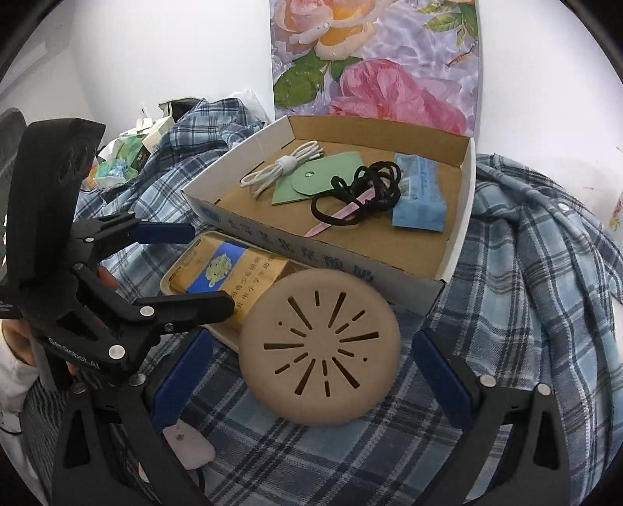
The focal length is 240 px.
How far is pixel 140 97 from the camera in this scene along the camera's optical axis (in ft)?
2.077

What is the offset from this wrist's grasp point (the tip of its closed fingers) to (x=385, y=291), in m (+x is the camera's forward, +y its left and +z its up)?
(0.003, -0.041, 0.019)

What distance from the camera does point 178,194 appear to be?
28.7cm

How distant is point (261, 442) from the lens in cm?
9.8

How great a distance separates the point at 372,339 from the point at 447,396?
1.85 inches

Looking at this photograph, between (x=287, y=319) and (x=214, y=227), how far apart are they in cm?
15.2

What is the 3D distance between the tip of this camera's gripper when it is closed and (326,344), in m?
0.021

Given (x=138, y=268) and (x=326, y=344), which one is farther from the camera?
(x=138, y=268)

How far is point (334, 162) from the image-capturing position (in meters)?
0.238

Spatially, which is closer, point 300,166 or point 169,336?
point 169,336

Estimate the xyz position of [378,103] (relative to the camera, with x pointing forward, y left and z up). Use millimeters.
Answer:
(230, -79, 186)

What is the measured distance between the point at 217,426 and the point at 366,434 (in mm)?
83

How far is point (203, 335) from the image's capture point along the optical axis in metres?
0.095

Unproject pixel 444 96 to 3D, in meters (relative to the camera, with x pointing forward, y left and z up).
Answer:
(0.177, -0.139, 0.172)

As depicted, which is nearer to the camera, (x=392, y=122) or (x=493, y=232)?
(x=493, y=232)

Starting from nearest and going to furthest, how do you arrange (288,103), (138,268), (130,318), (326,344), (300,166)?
(130,318) → (326,344) → (138,268) → (300,166) → (288,103)

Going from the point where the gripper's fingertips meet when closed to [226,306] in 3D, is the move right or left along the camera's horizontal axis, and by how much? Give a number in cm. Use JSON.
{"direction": "left", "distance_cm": 4.7}

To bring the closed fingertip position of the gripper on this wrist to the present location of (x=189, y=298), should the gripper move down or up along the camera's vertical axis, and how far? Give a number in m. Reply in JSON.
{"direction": "up", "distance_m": 0.018}

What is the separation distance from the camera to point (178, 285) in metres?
0.154

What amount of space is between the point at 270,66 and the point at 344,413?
0.496 meters

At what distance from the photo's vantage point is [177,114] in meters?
0.466

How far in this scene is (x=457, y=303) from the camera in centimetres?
13.0

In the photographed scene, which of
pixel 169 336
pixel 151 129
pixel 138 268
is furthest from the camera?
pixel 151 129

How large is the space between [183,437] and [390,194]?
0.675 ft

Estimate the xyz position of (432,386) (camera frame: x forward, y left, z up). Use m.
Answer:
(0.081, -0.051, -0.053)

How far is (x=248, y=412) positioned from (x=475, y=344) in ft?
0.444

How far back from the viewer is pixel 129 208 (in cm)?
29.7
